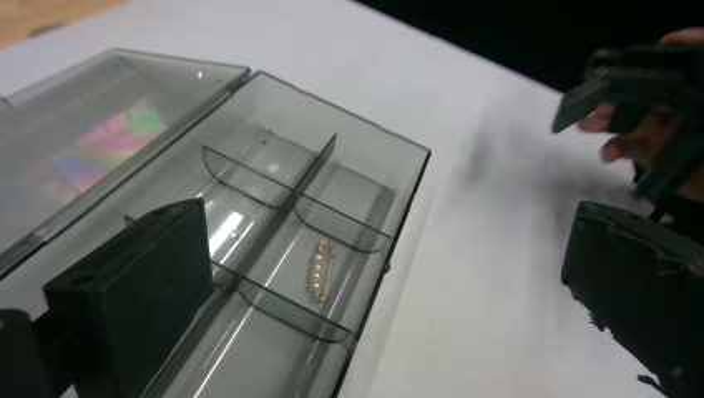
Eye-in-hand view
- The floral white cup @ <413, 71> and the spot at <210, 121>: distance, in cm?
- I can't answer that: there isn't a floral white cup in the photo.
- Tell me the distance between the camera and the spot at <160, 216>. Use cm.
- Approximately 7.7cm.
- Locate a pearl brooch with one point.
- <321, 271>
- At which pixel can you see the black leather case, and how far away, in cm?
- No black leather case in view, so I can't say.
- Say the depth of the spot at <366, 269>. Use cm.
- Around 21.2cm.
